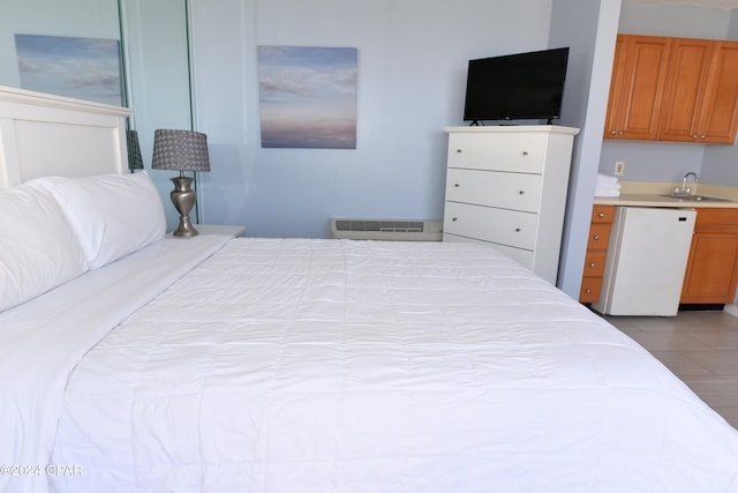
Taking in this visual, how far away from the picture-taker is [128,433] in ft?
3.36

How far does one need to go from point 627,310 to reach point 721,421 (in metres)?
2.44

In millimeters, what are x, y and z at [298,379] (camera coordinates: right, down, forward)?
(-172, 321, 1073)

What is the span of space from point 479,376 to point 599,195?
2.82 metres

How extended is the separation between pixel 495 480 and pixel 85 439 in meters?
0.96

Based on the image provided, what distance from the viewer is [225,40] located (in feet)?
11.6

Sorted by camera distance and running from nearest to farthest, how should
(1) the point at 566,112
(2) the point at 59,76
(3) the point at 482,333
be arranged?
(3) the point at 482,333 < (2) the point at 59,76 < (1) the point at 566,112

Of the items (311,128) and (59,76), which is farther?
(311,128)

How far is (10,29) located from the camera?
1743 millimetres

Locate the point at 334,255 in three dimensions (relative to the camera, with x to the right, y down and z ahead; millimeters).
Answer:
(-168, 45, 2188)

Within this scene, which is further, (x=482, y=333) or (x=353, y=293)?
(x=353, y=293)

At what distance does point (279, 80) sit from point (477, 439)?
3.28m

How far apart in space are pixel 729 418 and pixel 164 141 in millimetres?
3318

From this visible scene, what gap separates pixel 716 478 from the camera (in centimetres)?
107

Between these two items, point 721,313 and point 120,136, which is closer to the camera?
point 120,136

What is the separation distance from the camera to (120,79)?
2.57 meters

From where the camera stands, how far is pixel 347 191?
3.87 m

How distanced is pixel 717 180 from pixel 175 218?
172 inches

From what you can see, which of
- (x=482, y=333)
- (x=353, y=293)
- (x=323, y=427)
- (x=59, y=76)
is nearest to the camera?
(x=323, y=427)

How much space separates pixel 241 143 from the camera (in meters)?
3.72

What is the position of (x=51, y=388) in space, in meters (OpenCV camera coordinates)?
(-0.72, 0.32, 1.01)

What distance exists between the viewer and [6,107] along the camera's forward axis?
5.42 feet

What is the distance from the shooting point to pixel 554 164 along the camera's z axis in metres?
3.04
